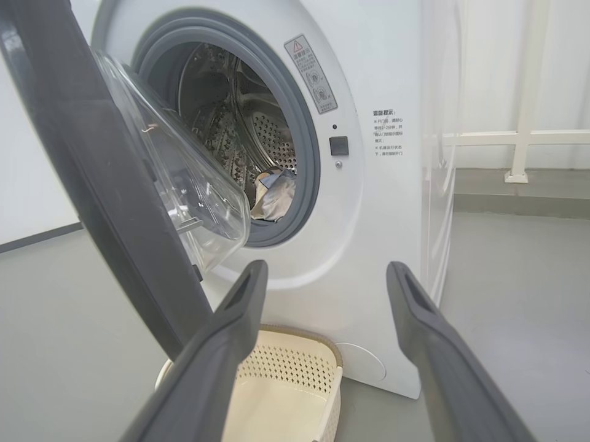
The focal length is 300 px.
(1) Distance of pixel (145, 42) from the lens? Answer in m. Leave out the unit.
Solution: 0.444
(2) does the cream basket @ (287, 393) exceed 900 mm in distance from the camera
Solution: no
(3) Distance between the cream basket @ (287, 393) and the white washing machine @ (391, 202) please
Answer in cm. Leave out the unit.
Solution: 46.7
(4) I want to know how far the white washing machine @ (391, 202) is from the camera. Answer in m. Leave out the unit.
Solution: 0.347
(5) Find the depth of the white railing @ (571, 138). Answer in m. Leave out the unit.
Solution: 0.955
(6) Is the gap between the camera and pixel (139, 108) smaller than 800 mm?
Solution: yes
